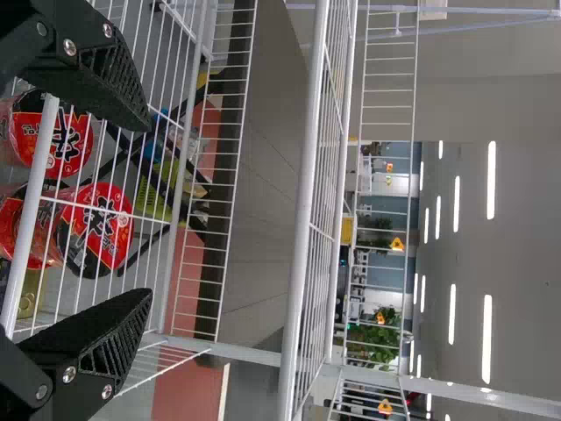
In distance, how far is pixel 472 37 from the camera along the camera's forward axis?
1479mm

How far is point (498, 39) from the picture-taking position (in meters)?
1.448

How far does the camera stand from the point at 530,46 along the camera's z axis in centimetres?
140.7
